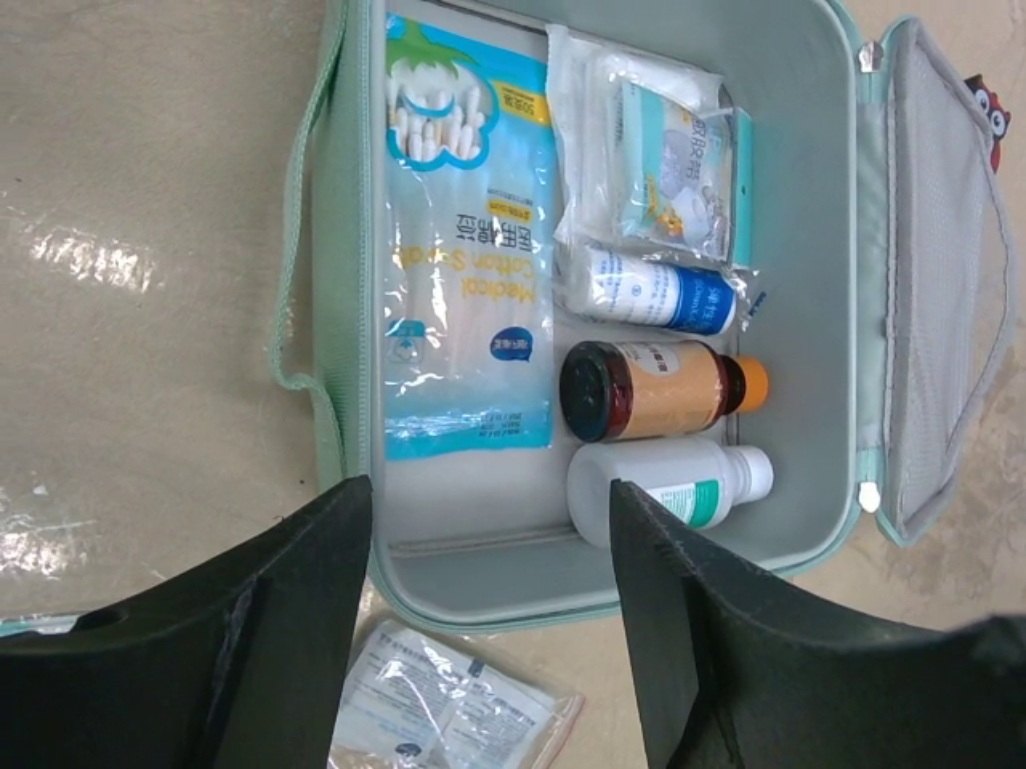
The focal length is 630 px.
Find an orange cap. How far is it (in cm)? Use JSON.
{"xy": [757, 380], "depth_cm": 30.6}
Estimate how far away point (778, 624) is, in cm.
6.9
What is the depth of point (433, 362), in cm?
25.3
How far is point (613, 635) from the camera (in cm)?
31.9
